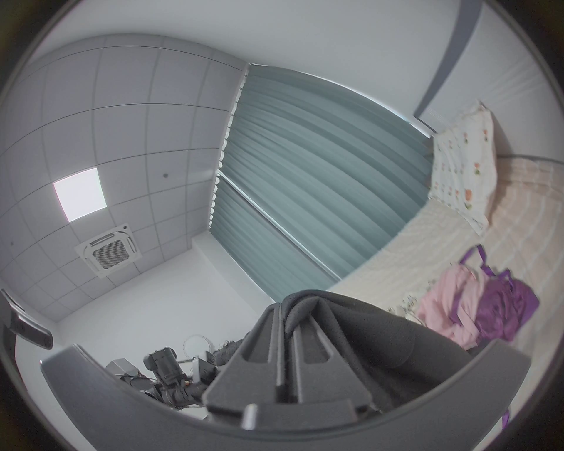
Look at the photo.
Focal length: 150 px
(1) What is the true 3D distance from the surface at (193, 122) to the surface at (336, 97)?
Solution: Approximately 1748 mm.
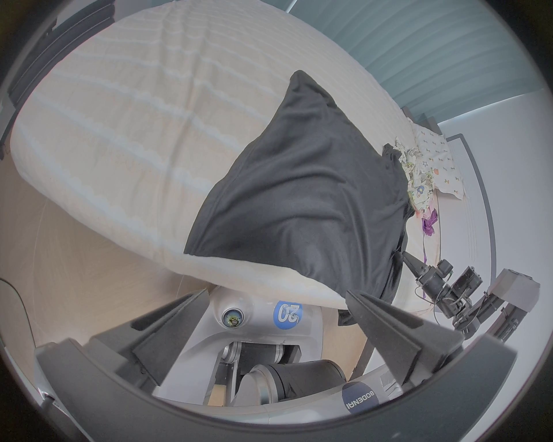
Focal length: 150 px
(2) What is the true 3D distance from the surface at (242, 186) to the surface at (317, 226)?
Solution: Approximately 125 mm.
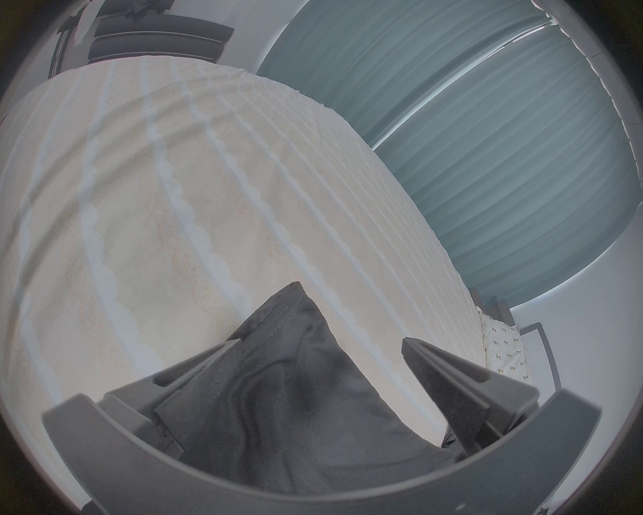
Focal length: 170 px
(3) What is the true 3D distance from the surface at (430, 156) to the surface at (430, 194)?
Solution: Approximately 275 mm.
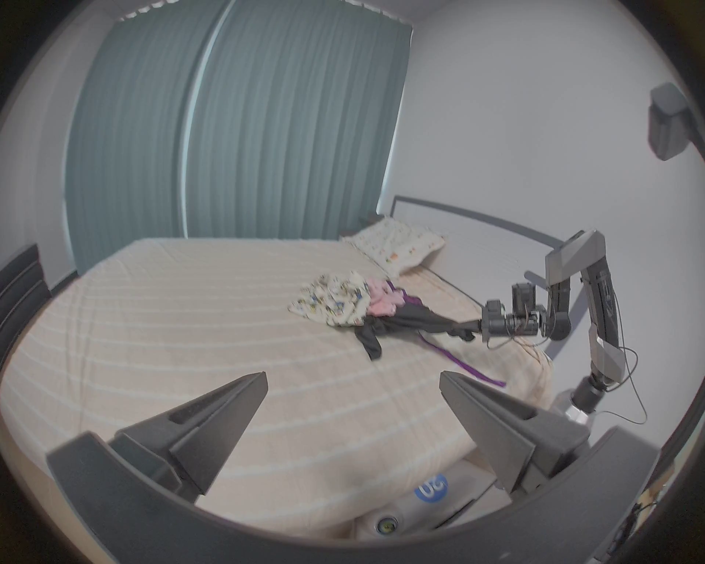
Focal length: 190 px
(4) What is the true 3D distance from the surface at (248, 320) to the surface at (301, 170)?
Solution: Approximately 1410 mm.
